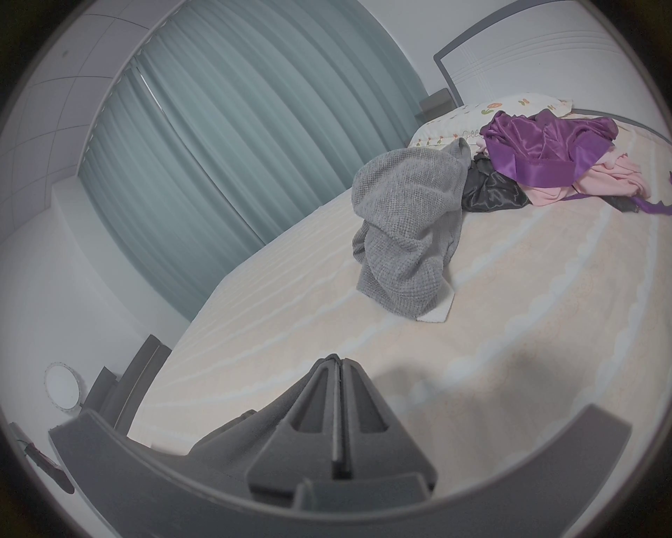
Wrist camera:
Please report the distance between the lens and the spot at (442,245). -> 18.7 centimetres.
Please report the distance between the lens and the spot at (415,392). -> 11.3 centimetres.
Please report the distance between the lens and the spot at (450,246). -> 19.6 centimetres.
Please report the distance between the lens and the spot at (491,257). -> 15.5 centimetres.
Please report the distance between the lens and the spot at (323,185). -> 124.8 centimetres.
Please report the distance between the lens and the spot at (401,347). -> 14.9 centimetres.
